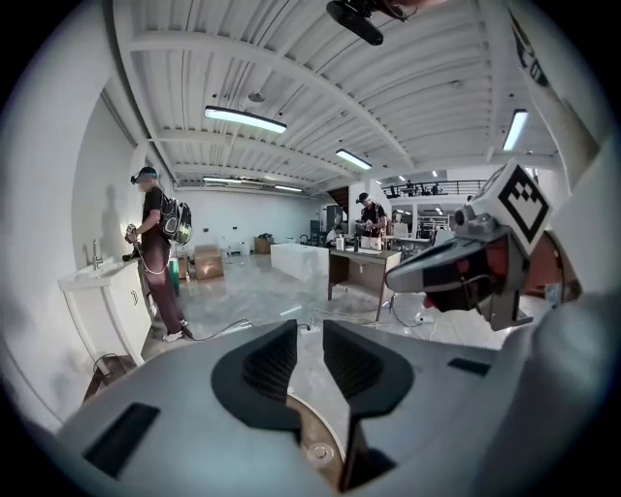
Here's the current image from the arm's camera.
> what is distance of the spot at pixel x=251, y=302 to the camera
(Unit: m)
From where the picture was taken, the spot at pixel x=251, y=302 is about 2.061 meters away.
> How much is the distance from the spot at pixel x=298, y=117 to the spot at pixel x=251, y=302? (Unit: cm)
The distance of the spot at pixel x=298, y=117 from the spot at pixel x=251, y=302 is about 322.3 centimeters.
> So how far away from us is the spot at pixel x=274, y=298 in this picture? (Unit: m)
Measured from the camera, the spot at pixel x=274, y=298 is 2.217 meters away.
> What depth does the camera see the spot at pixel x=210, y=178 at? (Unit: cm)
The distance from the camera to the spot at pixel x=210, y=178 is 389.5 centimeters.
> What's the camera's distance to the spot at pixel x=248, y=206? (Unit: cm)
The distance from the camera to the spot at pixel x=248, y=206 is 555.5 centimeters.
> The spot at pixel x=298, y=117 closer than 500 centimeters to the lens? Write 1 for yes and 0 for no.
1
